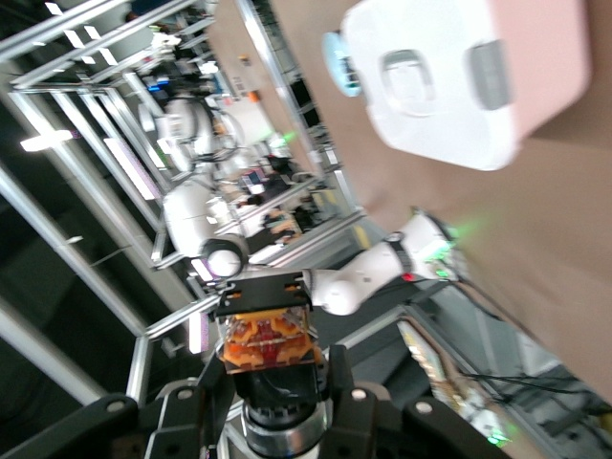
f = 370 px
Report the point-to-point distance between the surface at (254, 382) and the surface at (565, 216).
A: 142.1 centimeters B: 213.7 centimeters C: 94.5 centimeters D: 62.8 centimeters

D

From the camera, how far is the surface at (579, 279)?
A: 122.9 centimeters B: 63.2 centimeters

B

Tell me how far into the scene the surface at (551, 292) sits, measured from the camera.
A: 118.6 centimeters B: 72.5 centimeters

B

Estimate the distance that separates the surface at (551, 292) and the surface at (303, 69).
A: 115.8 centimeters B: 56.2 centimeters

A

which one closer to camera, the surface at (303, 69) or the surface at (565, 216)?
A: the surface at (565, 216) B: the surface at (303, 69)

A

